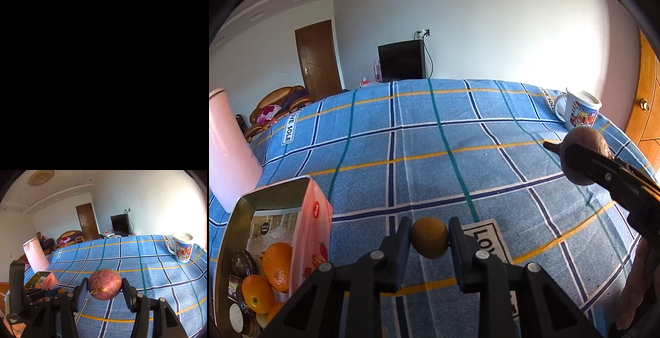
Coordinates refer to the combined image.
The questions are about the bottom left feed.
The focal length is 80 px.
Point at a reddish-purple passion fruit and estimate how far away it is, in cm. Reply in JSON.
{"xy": [104, 284], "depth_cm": 9.0}
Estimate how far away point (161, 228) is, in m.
0.870
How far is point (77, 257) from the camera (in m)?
0.393
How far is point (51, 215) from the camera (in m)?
3.057
